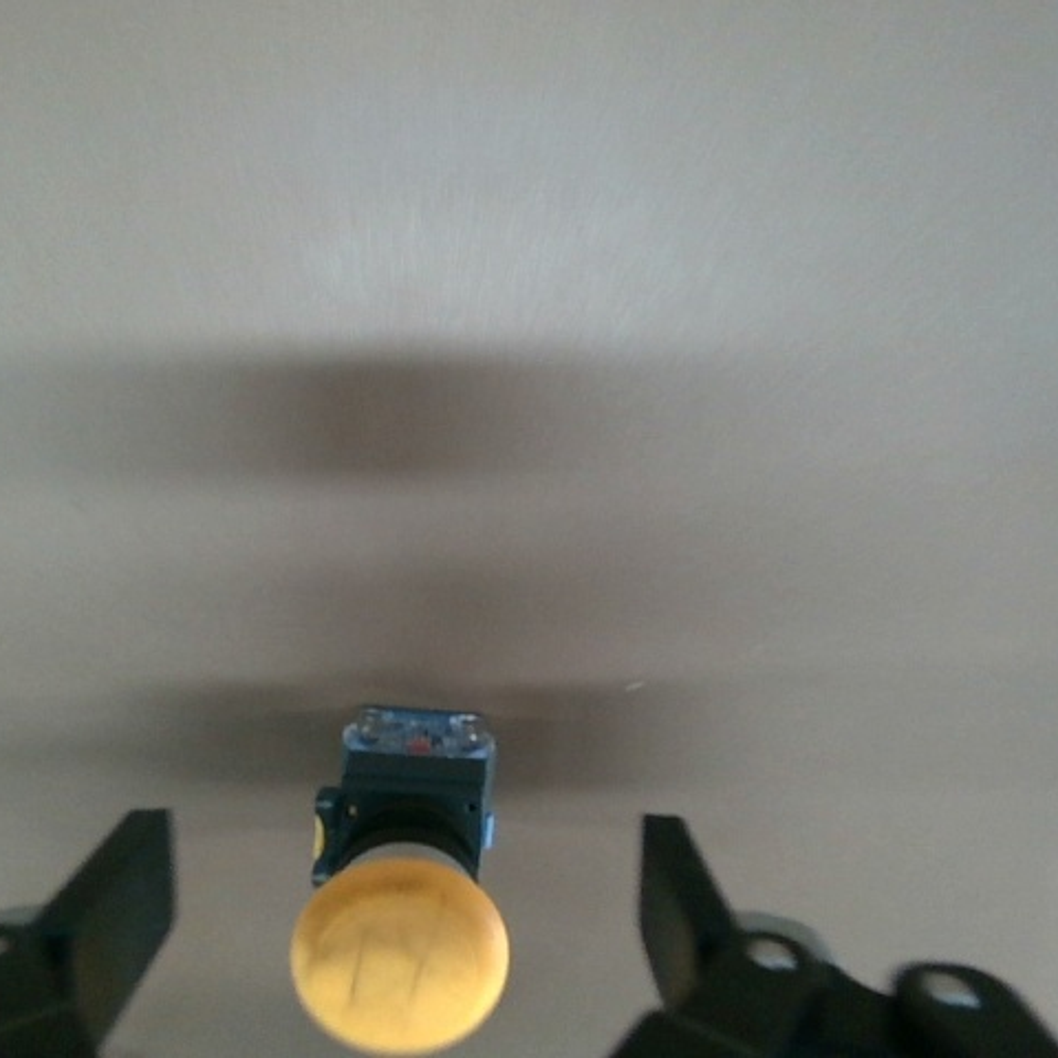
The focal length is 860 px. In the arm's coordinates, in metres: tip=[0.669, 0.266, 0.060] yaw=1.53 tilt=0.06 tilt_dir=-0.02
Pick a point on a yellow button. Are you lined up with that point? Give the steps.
Yellow button: pixel (402, 946)
Going straight down, the gripper lands at: (414, 842)
Offset right in the picture ≈ -0.002 m
Offset up in the picture ≈ -0.008 m
Picture right, in the arm's axes = (cos(yaw), sin(yaw)) = (cos(1.53), sin(1.53)) = (0.041, 0.999)
Picture up, in the arm's axes = (-sin(yaw), cos(yaw)) = (-0.999, 0.041)
Move = offset right × picture right + offset up × picture up = -0.002 × (0.041, 0.999) + (-0.008) × (-0.999, 0.041) = (0.008, -0.002) m
Goal = tip + move = (0.669, 0.266) + (0.008, -0.002) = (0.677, 0.264) m
Length of the move = √(0.008² + (-0.002)²) = 0.008 m
Lined up (within 0.02 m)? 0.008 < 0.02, so yes
